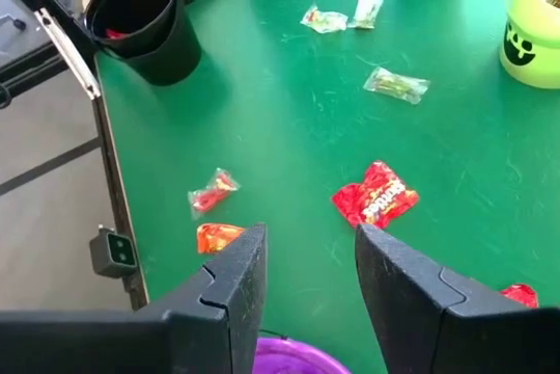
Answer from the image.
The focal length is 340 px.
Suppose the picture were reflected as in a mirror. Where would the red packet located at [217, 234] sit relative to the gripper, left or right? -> Right.
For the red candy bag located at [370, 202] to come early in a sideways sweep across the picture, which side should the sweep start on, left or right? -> Right.
